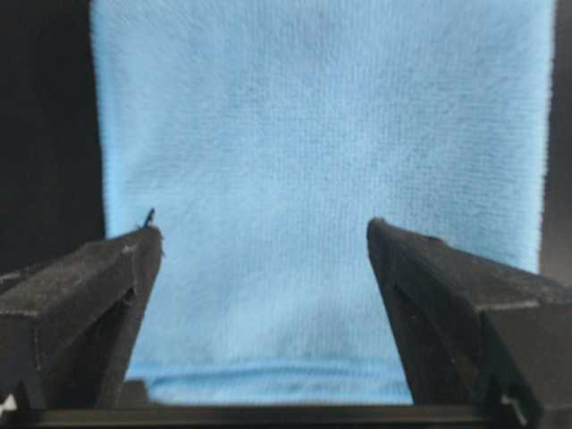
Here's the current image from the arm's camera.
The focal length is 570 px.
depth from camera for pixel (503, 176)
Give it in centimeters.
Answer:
Roughly 19 centimeters.
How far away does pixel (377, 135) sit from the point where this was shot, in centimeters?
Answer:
Roughly 19 centimeters from the viewpoint.
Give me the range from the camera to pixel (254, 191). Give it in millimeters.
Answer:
It's about 193 millimeters away.
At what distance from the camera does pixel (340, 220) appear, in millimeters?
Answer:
Looks like 192 millimeters.
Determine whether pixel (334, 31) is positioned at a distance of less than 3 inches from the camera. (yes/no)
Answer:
No
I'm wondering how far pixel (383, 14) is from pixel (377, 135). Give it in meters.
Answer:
I get 0.04 meters.
